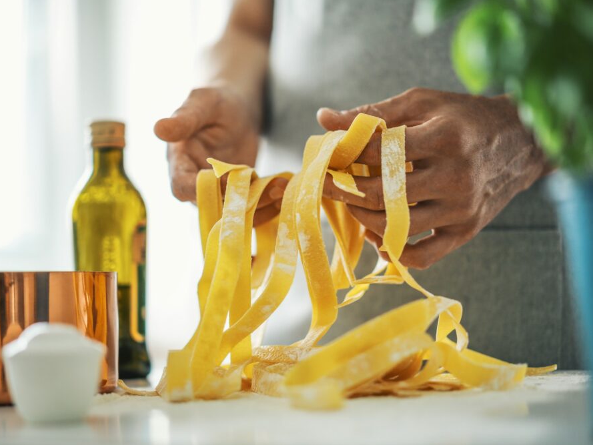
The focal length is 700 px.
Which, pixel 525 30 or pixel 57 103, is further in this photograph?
pixel 57 103

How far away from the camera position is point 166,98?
200 centimetres

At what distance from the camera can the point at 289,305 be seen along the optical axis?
1019 millimetres

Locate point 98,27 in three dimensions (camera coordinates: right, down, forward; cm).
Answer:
(-61, -60, 214)

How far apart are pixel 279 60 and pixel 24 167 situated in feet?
3.92

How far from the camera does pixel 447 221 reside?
731 millimetres

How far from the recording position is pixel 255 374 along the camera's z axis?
0.56 m

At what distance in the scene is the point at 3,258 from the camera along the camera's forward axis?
6.30 ft

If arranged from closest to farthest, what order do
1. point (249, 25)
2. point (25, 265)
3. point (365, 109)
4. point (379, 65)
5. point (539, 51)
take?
point (539, 51)
point (365, 109)
point (379, 65)
point (249, 25)
point (25, 265)

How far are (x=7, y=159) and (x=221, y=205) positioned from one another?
1492 millimetres

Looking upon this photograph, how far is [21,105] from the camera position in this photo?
6.55 feet

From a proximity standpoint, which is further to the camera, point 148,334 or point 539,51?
point 148,334

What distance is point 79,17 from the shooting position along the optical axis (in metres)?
2.09

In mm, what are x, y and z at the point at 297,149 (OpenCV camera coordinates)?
(1, -106, 1019)

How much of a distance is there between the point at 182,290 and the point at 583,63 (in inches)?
69.4

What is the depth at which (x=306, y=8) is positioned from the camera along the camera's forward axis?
1036 millimetres

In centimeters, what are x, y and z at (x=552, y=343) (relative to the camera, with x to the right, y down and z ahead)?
(34, 16, 92)

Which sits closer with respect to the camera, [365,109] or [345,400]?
[345,400]

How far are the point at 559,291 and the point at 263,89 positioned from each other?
0.54 meters

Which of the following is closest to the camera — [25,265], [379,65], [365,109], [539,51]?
[539,51]

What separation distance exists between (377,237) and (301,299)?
11.1 inches

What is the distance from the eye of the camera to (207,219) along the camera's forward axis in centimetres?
65

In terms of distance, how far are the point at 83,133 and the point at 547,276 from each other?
1583 mm
